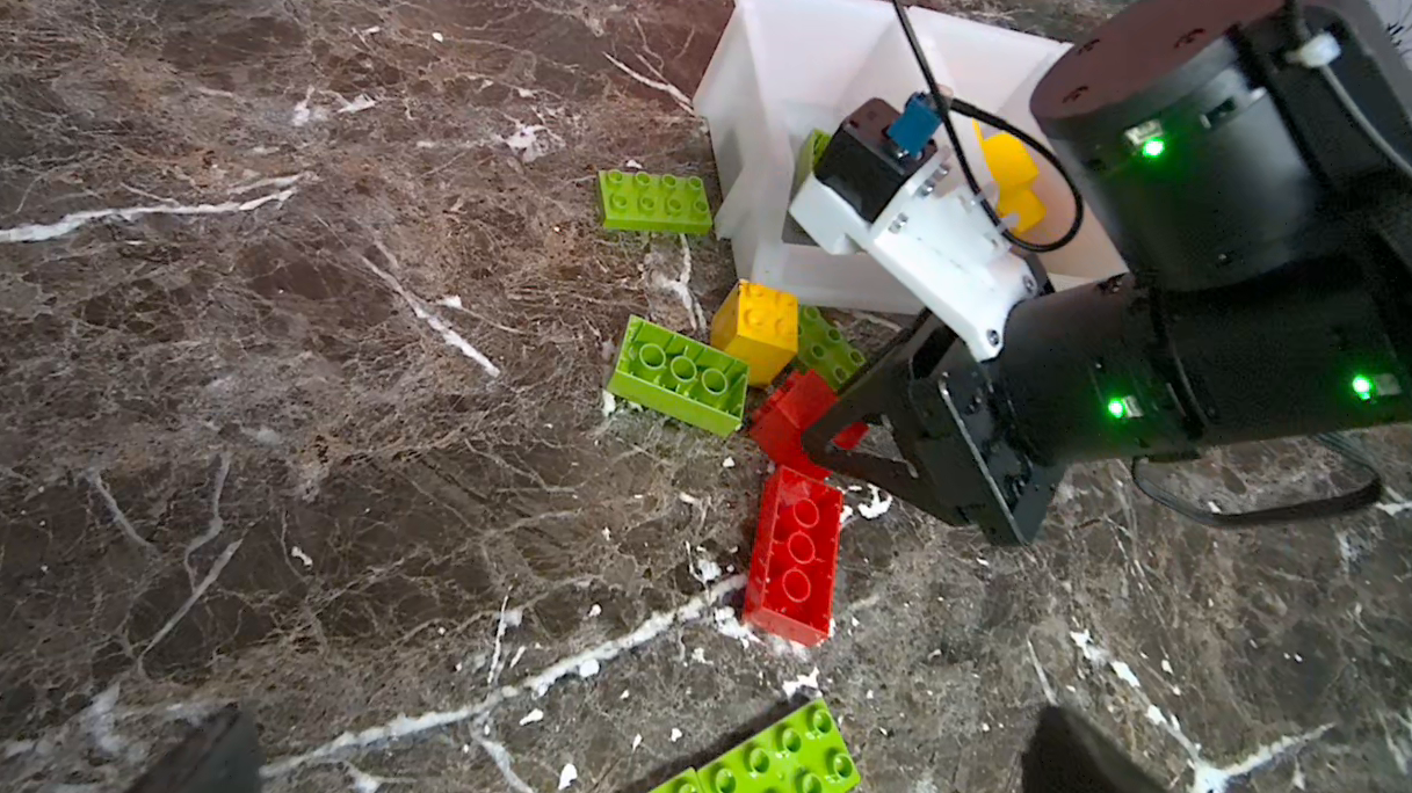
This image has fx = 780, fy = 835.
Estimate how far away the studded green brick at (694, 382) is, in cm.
37.8
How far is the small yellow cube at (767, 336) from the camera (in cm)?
37.2
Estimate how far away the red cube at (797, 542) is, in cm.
32.8
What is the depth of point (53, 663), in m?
0.26
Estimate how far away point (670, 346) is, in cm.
38.2
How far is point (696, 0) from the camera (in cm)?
56.2
